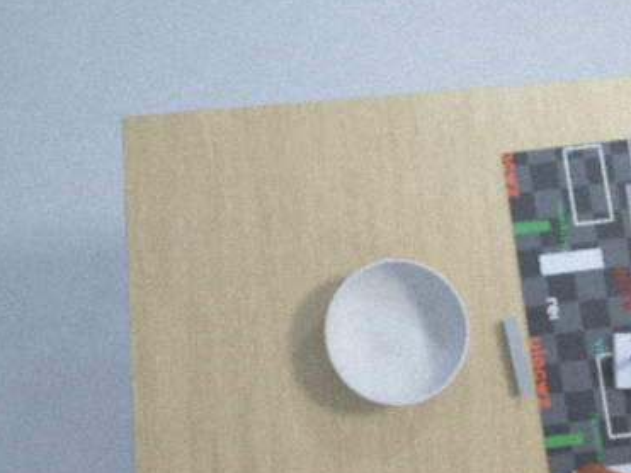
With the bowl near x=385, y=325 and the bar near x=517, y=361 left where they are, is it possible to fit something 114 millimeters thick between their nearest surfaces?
no
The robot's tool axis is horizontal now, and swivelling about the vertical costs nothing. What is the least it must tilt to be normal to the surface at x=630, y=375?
90 deg
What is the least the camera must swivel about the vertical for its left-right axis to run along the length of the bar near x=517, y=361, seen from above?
79 deg
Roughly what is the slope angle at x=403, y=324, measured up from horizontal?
0 deg
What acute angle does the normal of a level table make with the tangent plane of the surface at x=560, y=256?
90 deg
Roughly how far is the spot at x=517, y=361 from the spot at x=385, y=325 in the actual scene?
181 millimeters
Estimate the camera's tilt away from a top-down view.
7 deg
